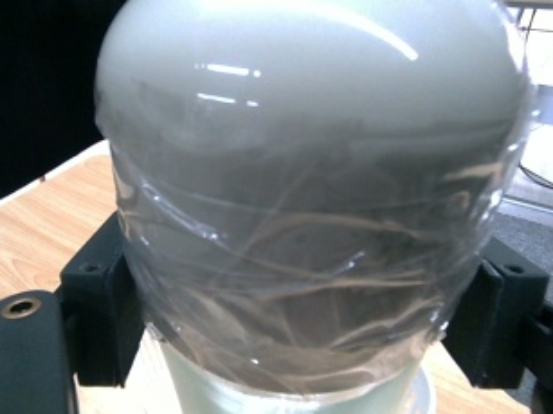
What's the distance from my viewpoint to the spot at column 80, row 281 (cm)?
Around 6.7 cm.
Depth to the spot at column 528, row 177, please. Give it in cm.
Around 171.9 cm.
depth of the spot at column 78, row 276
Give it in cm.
Around 6.7 cm.
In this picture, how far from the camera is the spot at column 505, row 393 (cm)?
Around 29.0 cm.
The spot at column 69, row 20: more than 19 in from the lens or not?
Yes.
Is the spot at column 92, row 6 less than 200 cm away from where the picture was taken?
Yes.
